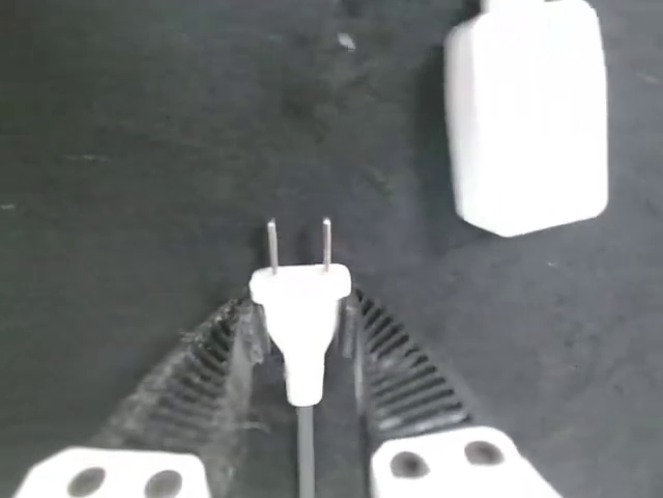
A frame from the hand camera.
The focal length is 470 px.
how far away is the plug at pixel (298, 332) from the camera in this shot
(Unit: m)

Measured from the camera, the plug at pixel (298, 332) is 0.115 m away.

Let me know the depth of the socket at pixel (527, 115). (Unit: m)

In camera coordinates, the socket at pixel (527, 115) has a depth of 0.104 m.

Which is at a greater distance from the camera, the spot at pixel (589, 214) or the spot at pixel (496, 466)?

Between the spot at pixel (589, 214) and the spot at pixel (496, 466), the more distant from the lens is the spot at pixel (589, 214).

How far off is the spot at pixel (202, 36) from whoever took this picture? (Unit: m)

Judging by eye, the spot at pixel (202, 36) is 0.106 m from the camera.

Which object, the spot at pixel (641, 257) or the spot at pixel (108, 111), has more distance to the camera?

Of the spot at pixel (641, 257) and the spot at pixel (108, 111), the camera is farther from the spot at pixel (641, 257).

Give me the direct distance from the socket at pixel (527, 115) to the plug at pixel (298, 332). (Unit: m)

The distance of the socket at pixel (527, 115) from the plug at pixel (298, 332) is about 0.072 m.

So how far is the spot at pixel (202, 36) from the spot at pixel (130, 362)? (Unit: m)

The 3D distance between the spot at pixel (202, 36) and the spot at pixel (130, 362) comes to 0.081 m.

